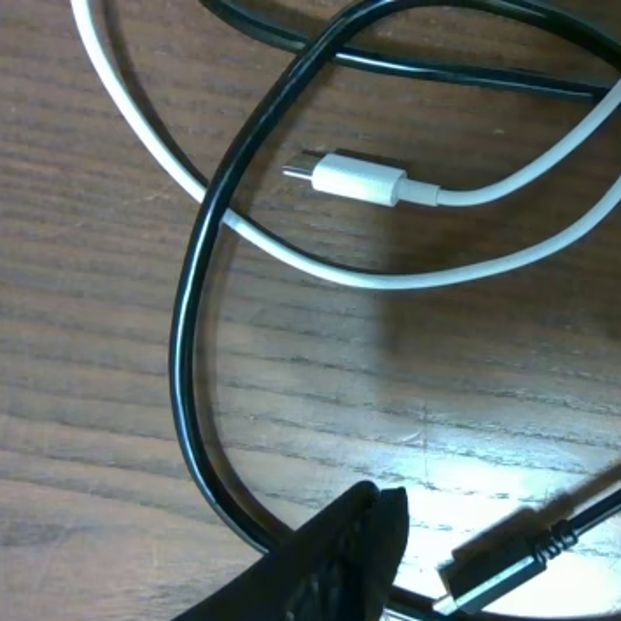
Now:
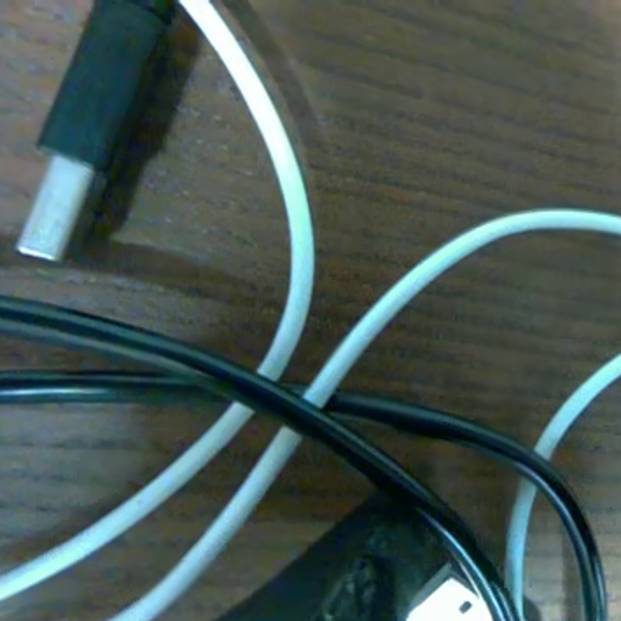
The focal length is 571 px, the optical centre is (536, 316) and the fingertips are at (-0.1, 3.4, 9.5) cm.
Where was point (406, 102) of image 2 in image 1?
out of view
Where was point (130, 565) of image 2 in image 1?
[558, 207]
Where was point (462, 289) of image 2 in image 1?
out of view
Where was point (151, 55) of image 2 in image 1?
out of view
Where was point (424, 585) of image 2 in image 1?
out of view
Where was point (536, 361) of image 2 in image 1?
out of view
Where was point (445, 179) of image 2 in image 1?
out of view
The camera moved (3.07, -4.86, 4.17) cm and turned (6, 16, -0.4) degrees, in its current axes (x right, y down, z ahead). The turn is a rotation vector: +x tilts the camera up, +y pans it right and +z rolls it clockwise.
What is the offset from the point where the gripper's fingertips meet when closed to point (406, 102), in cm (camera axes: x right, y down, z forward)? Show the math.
Match in image 1: out of view, so can't triangulate
Estimated depth ≈ 9.6 cm
Right of the camera = (x - centre x) * depth / focal length = (406 - 536) * 9.6 / 571 = -2.2 cm
Down from the camera = (y - centre y) * depth / focal length = (102 - 316) * 9.6 / 571 = -3.6 cm
From the fingertips = (right, down, depth) - fingertips = (-2.2, -3.6, 9.6) - (-0.1, 3.4, 9.5) = (-2.1, -7.0, 0.1) cm
If I closed now, would that point be between the fingertips? no
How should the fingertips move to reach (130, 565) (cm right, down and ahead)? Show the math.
Match in image 1: (558, 207)
Lens distortion: small
With the camera's turn undone = (558, 207) rotated by (-6, -16, 0.4) degrees = (397, 266)
Shift in y = 266 - 565 = -299 px
Pixels from centre = 266 - 316 = -50 px
Depth = (focal length * move down - pixels from centre * move ahead) / shift = (571 * (-4.86) - (-50) * 4.17) / (-299) = (-2775.06 - (-208.5)) / (-299) = -2566.56 / (-299) = 8.6 cm
Right of the camera = (x - centre x) * depth / focal length = (130 - 536) * 8.6 / 571 = -6.1 cm
Down from the camera = (y - centre y) * depth / focal length = (565 - 316) * 8.6 / 571 = 3.8 cm
From the fingertips = (right, down, depth) - fingertips = (-6.1, 3.8, 8.6) - (-0.1, 3.4, 9.5) = (-6.0, 0.4, -0.9) cm
If I closed now, would that point be between the fingertips? no
